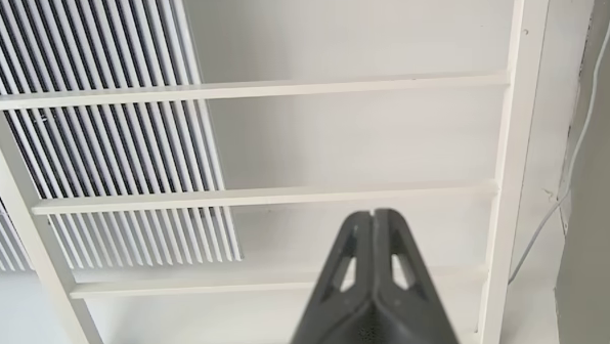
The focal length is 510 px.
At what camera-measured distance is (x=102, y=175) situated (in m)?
0.946

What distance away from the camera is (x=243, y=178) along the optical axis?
1135mm

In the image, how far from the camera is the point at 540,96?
3.226ft

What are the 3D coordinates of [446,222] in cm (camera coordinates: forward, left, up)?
(112.7, -32.8, -11.7)

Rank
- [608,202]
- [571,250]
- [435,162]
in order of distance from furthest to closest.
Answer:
[435,162], [571,250], [608,202]

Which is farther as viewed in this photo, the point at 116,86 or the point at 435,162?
the point at 435,162

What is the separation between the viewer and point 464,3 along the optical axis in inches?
36.31

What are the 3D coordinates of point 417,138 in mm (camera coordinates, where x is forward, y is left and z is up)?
(1063, -243, 71)

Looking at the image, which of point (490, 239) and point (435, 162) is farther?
point (435, 162)

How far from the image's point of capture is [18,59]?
0.869 m

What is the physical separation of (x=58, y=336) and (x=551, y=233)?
1.171 meters

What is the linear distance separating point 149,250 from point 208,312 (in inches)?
9.30

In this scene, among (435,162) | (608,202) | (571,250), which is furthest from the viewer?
(435,162)

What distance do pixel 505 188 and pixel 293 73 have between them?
47.1 cm

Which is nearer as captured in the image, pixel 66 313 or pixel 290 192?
pixel 290 192

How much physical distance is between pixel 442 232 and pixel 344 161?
0.286 m

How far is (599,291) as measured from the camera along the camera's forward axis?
33.20 inches

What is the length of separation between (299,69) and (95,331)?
712 millimetres

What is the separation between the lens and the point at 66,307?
1.044m

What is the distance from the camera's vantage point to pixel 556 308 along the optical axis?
105.7 cm

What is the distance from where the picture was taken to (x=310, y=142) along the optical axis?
3.584 ft

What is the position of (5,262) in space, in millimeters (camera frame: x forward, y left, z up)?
(1285, 725, -222)

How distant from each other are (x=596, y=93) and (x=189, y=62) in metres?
0.700
